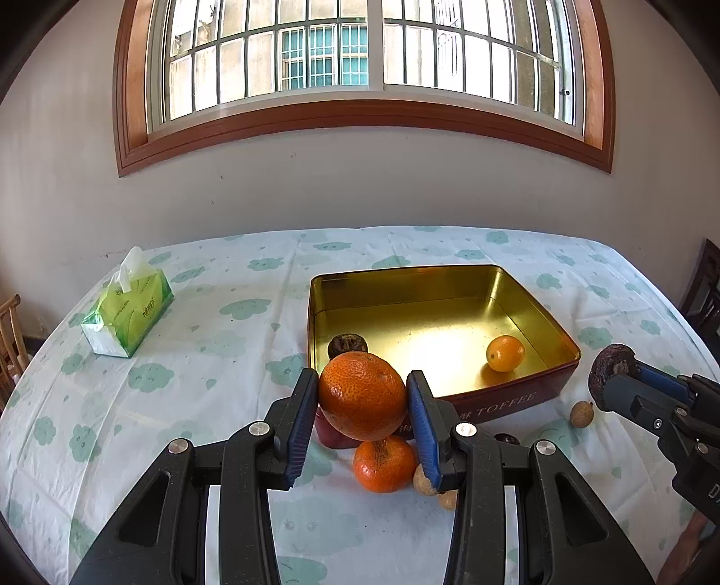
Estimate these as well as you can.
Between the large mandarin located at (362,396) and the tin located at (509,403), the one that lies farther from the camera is the tin.
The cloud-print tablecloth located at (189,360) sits two hundred sixty-two millimetres from the camera.
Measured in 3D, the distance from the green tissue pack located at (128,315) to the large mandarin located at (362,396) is three hundred thirty-two millimetres.
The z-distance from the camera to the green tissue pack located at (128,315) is two hundred fifty-eight millimetres.
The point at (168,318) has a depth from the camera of three hundred twenty-two millimetres.
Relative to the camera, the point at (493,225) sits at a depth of six hundred ninety-one millimetres.
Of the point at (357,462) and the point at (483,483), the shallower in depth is the point at (483,483).
